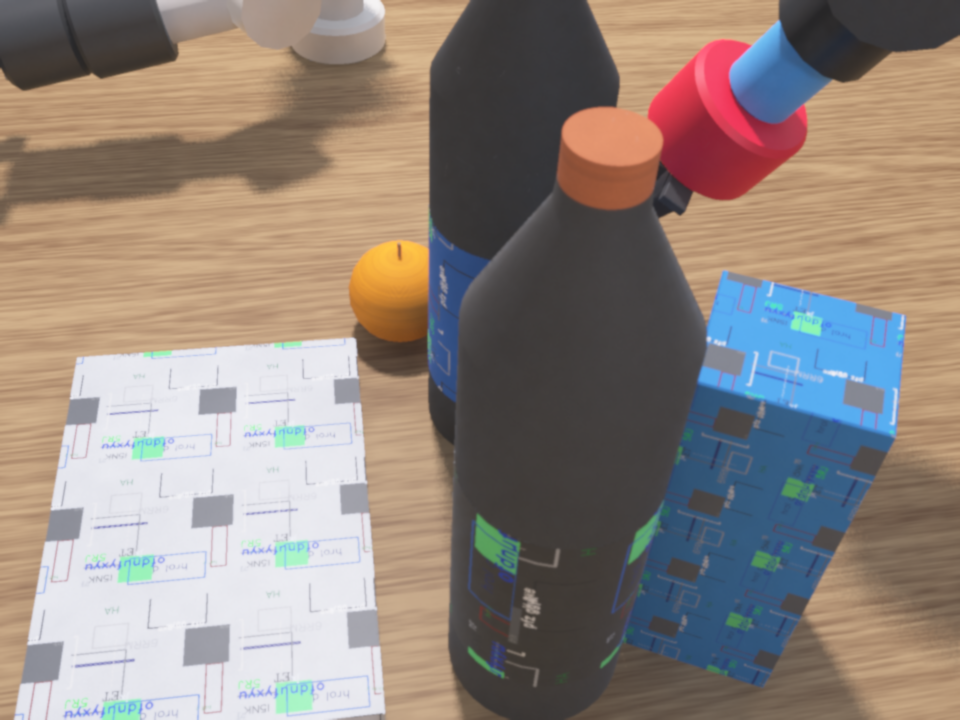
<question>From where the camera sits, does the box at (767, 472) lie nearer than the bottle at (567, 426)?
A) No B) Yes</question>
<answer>A)</answer>
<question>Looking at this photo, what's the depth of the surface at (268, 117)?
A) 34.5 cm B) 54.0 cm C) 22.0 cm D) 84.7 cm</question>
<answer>D)</answer>
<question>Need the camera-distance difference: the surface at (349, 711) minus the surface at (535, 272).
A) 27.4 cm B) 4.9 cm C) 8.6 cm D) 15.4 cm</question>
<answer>D)</answer>
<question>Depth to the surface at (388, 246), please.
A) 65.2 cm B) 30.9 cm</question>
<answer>A)</answer>
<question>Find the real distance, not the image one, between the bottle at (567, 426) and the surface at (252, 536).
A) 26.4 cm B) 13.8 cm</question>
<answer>A)</answer>
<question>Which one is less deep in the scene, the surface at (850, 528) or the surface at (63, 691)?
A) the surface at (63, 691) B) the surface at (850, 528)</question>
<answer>A)</answer>
